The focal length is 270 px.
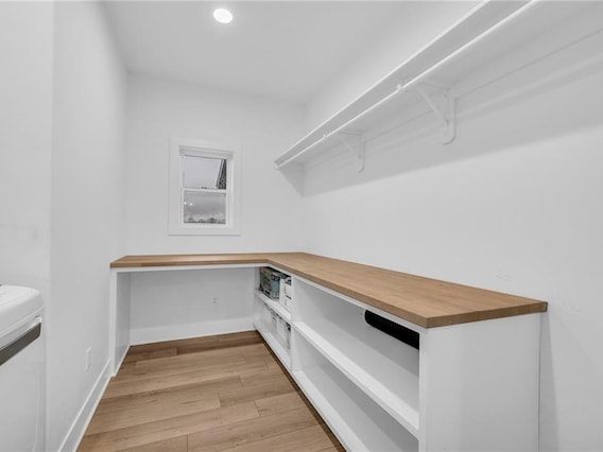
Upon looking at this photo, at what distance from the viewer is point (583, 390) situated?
3.08 ft

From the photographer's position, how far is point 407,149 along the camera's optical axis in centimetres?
165

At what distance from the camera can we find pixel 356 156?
2078 millimetres

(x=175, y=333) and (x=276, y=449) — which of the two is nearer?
(x=276, y=449)

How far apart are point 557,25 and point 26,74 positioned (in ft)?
6.37

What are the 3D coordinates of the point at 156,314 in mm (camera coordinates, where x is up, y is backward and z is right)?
(-829, -2479, -1364)

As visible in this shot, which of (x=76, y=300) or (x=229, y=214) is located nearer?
(x=76, y=300)

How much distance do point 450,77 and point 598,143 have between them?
63 cm

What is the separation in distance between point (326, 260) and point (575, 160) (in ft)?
5.22

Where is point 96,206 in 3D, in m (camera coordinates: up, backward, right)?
(0.12, -1.54, -1.22)

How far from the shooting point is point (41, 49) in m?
1.00

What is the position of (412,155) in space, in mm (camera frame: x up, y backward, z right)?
(411, -1616, 638)

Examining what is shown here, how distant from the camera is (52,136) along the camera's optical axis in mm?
1025

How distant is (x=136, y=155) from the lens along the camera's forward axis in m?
2.38

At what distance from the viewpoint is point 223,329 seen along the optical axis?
2.69m

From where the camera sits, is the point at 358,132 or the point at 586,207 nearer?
the point at 586,207

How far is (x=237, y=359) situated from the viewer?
216 cm

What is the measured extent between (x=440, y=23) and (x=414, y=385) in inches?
68.1

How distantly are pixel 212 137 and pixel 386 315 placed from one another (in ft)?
7.79

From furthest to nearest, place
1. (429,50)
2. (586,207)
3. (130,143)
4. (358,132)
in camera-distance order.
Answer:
(130,143), (358,132), (429,50), (586,207)

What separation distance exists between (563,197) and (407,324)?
2.33 feet

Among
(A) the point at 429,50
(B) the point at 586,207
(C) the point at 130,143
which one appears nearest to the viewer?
(B) the point at 586,207

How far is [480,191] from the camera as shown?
1.26 meters
